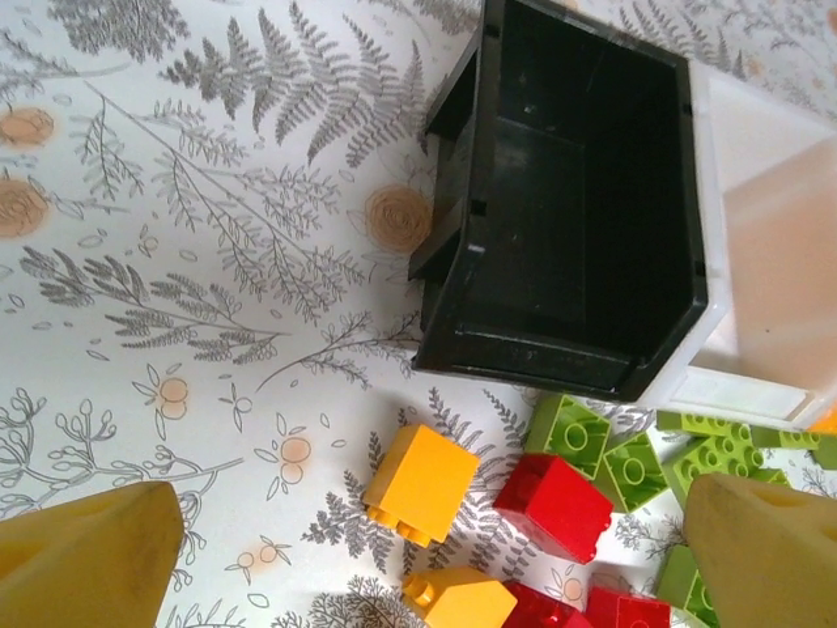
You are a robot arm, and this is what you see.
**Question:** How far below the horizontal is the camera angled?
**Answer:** 65 deg.

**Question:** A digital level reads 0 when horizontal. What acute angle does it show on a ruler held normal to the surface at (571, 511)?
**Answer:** 90 deg.

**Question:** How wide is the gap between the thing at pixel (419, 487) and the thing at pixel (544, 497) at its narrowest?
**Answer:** 3 centimeters.

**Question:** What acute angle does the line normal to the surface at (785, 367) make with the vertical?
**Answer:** 88 deg.

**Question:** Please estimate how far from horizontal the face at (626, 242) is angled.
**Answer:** 90 deg.

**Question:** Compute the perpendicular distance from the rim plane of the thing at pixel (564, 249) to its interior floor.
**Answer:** 8 centimeters.

